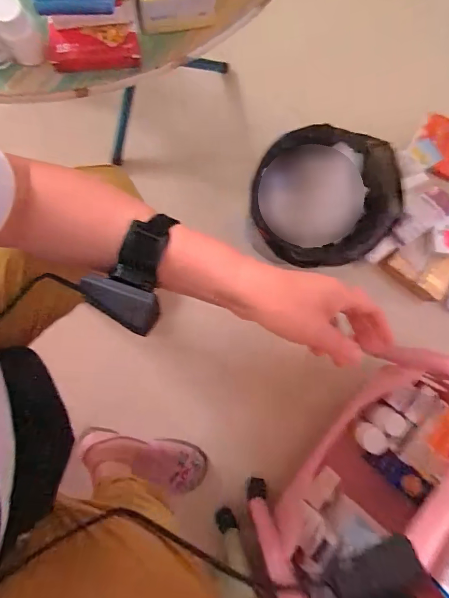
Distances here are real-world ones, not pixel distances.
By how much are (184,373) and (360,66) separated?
3.598 feet

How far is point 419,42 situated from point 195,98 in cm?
78.7

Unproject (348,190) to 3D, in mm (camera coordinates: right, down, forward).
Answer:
(201, -180, 629)

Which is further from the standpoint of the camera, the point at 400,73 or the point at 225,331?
the point at 400,73

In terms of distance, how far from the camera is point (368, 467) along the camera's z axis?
723mm

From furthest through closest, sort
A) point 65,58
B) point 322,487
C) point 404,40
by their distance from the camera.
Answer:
point 404,40, point 322,487, point 65,58

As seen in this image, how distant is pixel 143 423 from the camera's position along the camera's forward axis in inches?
32.55

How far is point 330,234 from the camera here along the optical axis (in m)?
0.66

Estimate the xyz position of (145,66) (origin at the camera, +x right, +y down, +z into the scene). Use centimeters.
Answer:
(-7.8, -23.0, 34.5)

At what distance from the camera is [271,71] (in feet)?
4.07

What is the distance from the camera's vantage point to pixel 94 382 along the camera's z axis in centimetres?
81.3

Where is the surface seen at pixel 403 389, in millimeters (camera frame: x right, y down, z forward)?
(294, 142, 711)

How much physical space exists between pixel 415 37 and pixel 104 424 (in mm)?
1294

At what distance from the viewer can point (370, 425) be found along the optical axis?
726 mm

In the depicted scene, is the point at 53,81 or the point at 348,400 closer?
the point at 53,81

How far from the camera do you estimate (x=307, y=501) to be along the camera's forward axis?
2.285 ft

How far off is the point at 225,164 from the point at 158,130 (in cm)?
15.9

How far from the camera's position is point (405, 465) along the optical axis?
70.5 centimetres

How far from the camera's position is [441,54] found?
107.4 cm

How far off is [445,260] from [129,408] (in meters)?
0.70

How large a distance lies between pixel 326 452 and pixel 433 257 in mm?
430

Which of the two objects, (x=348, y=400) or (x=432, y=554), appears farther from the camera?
(x=348, y=400)

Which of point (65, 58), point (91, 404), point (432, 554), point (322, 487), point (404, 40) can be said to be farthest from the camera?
point (404, 40)
